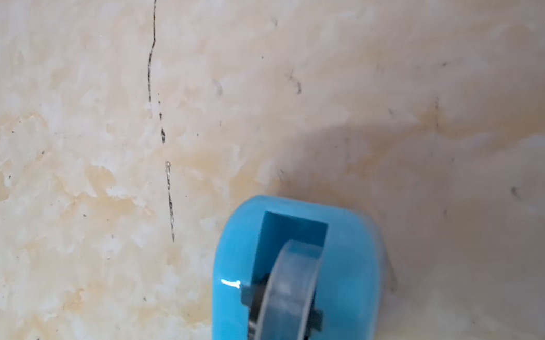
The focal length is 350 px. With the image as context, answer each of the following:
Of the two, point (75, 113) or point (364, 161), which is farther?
point (75, 113)

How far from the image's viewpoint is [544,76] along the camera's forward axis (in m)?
0.153

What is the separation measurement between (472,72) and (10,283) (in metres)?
0.283

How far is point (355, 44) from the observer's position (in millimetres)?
176

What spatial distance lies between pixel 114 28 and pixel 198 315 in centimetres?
18.6

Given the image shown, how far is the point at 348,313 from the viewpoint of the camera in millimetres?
109

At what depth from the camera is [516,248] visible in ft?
0.466

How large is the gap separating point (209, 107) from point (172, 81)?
0.106 ft

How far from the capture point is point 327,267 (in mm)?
111

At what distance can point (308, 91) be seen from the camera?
17.7 centimetres

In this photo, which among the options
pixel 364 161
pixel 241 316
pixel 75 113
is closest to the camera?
pixel 241 316

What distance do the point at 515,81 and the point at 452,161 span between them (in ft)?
0.111

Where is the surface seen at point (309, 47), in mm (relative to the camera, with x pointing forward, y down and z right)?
(182, -55, 15)

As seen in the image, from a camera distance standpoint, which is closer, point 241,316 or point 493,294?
point 241,316

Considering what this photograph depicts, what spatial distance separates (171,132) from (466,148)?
0.136 meters

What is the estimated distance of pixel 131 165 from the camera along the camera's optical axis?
19.8cm

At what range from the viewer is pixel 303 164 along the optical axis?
0.169m

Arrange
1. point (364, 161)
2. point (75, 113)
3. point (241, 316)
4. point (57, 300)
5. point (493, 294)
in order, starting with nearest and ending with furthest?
point (241, 316) → point (493, 294) → point (364, 161) → point (57, 300) → point (75, 113)

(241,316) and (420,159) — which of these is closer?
(241,316)

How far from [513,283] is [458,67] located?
0.254 feet

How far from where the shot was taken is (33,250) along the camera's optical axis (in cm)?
20.7

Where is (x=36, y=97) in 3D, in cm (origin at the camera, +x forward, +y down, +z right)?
(23.9, -5.4, -18.3)

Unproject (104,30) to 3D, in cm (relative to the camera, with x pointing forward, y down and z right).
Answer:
(23.1, -9.3, -12.0)
